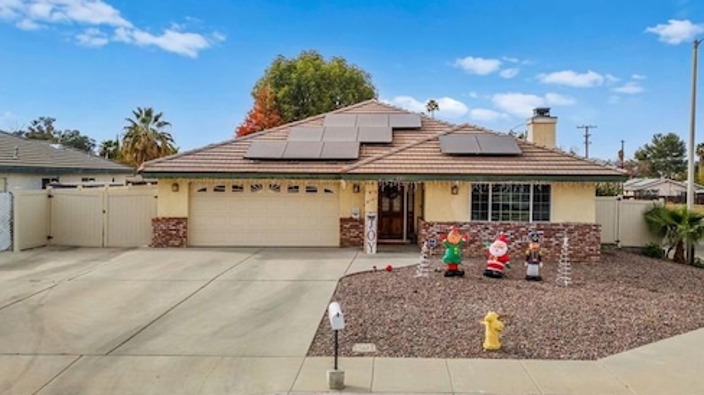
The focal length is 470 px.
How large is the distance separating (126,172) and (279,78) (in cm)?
1328

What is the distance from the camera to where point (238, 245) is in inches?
649

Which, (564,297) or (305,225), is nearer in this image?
(564,297)

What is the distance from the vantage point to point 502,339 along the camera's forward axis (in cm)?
736

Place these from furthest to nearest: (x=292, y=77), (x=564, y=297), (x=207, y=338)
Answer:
1. (x=292, y=77)
2. (x=564, y=297)
3. (x=207, y=338)

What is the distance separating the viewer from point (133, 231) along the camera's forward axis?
16637 millimetres

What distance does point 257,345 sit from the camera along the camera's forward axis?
748cm

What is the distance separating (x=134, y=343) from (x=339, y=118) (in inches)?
530

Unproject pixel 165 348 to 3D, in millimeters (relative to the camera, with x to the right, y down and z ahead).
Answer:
(-2820, 2289, 7436)

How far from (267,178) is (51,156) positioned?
16.6 m

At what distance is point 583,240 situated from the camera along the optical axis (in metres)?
14.0

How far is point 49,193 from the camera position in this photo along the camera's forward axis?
16.6m

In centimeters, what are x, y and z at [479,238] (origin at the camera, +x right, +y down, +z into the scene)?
(394, 126, 1433)

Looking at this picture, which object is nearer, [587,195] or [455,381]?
[455,381]

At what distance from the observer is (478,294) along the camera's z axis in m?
9.97

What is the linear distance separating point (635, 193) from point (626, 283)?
41809 mm

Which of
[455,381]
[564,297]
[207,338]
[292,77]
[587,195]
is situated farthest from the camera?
[292,77]

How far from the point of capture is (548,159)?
1455cm

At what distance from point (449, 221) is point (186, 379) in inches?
388

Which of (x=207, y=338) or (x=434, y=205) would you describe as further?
(x=434, y=205)

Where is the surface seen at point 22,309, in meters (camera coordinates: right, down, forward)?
(-6.23, 2.12, 9.46)

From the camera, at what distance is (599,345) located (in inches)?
281

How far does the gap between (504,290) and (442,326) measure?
2.93 m
